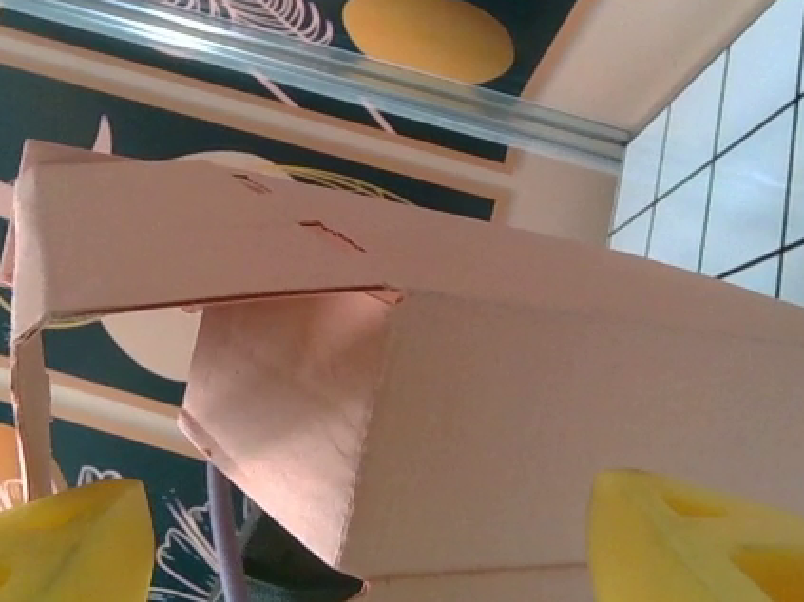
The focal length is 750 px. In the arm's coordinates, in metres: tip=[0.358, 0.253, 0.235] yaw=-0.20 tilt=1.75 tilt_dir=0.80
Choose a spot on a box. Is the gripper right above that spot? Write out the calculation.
Box: pixel (635, 420)
Spot straight below the gripper: right of the image
Gap right in the image ≈ 0.022 m, ignoring height (the point only appears left of the landing spot because of the viewpoint)
Gap up in the image ≈ 0.025 m
Image right, in the arm's axes = (cos(yaw), sin(yaw)) = (cos(-0.20), sin(-0.20)) = (0.980, -0.199)
Image up, in the arm's axes = (-sin(yaw), cos(yaw)) = (0.199, 0.980)
Move = gap right * image right + gap up * image up = 0.022 * (0.980, -0.199) + 0.025 * (0.199, 0.980) = (0.027, 0.020) m
Goal = tip + move = (0.358, 0.253) + (0.027, 0.020) = (0.385, 0.273) m
Length of the move = sqrt(0.027^2 + 0.020^2) = 0.034 m
Lined up (within 0.02 m)? 0.034 >= 0.02, so no
